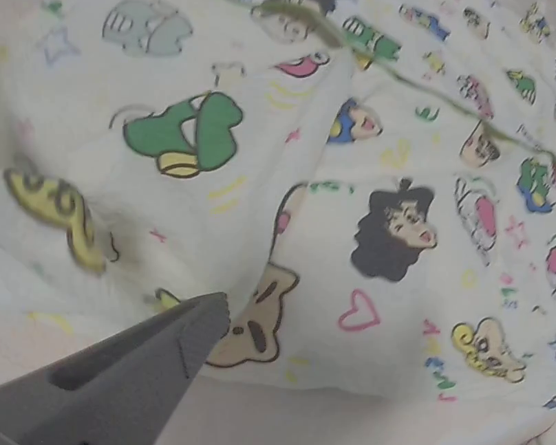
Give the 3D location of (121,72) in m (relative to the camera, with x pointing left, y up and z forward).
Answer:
(0.082, 0.069, 0.170)

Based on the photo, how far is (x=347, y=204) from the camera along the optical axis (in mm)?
180

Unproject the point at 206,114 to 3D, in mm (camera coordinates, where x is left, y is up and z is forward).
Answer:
(35, 49, 169)

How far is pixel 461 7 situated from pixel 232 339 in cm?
36.8

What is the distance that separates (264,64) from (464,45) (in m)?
0.21

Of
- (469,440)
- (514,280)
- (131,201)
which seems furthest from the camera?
(514,280)

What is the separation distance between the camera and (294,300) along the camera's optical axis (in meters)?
0.16

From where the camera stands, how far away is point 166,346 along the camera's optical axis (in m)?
0.08

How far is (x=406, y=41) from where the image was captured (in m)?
0.24

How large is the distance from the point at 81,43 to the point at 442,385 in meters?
0.25

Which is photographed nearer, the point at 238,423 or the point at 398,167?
the point at 238,423

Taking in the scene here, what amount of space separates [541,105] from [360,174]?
0.25m

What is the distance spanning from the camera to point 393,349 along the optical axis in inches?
6.64

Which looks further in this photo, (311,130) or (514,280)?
(514,280)

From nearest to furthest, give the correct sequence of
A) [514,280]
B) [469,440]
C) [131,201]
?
[131,201] < [469,440] < [514,280]

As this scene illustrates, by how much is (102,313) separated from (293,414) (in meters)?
0.08

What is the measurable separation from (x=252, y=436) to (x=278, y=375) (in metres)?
0.03

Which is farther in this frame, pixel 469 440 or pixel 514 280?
pixel 514 280

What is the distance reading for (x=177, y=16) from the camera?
0.19 meters

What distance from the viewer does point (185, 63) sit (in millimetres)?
178

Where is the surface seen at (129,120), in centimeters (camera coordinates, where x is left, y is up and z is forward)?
(7.0, 4.3, 16.2)

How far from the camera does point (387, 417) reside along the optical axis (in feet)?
0.52

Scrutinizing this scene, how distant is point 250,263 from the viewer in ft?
0.53
